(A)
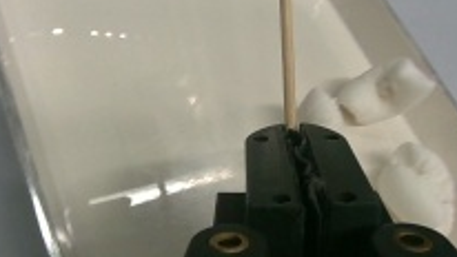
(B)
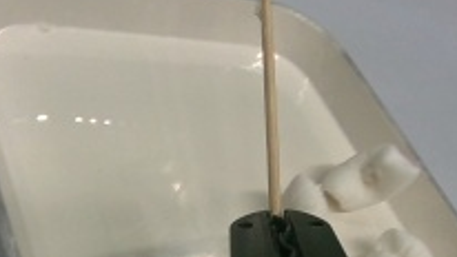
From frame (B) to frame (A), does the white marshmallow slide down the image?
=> no
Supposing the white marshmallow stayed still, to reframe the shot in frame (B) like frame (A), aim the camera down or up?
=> down
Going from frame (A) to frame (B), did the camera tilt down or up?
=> up
